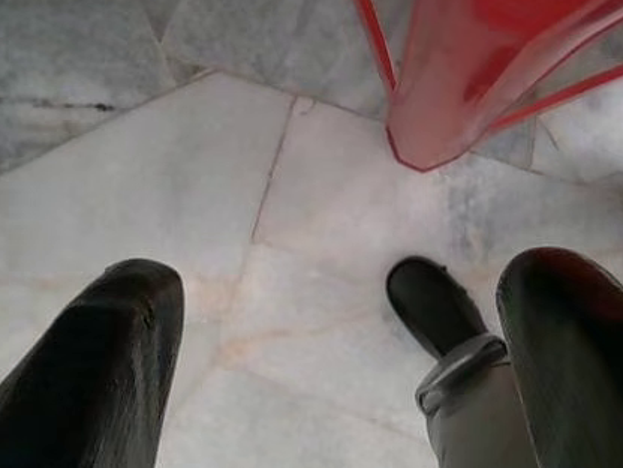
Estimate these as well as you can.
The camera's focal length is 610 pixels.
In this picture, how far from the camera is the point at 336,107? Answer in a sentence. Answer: The distance between the lens and the point at 336,107 is 0.627m.
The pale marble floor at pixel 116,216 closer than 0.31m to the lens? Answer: No
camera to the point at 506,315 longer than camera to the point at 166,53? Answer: No
